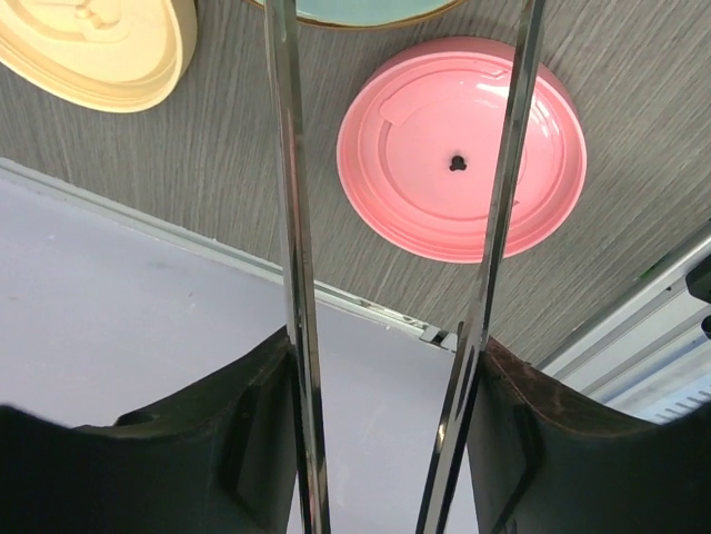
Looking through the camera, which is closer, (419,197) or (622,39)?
(622,39)

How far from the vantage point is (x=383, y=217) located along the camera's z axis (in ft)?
0.915

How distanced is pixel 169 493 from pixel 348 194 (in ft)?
0.720

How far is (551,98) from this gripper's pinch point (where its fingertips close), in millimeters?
135

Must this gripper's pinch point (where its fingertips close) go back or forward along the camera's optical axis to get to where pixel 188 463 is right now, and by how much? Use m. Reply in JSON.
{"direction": "back", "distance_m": 0.092}

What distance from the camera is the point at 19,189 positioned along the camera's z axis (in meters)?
0.429

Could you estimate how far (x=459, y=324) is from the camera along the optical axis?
350 mm

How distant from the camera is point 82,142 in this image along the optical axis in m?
0.315

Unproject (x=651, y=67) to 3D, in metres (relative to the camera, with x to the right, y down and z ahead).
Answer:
(0.128, -0.086, 0.197)

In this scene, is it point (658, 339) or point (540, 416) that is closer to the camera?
point (540, 416)

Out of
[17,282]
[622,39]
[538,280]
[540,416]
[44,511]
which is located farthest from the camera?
[17,282]

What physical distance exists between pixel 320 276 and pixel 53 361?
20.1cm

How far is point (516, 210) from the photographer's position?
0.260m

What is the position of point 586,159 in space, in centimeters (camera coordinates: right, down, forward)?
(10.7, -5.0, 21.4)

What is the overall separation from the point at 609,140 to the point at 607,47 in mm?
46

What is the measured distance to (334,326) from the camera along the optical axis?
43.4 cm

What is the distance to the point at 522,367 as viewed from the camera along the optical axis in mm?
99

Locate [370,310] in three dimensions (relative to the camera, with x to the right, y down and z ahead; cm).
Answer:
(1.3, 3.6, 39.9)

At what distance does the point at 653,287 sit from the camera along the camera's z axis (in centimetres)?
28.0

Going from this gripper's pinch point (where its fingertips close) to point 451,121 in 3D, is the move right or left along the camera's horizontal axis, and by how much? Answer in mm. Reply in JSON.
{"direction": "right", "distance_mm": 38}

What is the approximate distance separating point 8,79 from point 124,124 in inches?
2.70

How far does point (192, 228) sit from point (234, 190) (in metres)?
0.058

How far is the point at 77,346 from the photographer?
36.9 cm

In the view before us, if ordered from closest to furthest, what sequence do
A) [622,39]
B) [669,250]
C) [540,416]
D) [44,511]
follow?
[44,511] < [540,416] < [622,39] < [669,250]

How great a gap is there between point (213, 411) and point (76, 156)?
309mm

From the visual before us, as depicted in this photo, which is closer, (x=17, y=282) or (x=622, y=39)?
(x=622, y=39)

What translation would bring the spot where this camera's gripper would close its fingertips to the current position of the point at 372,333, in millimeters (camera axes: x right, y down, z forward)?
(7, 41, 285)
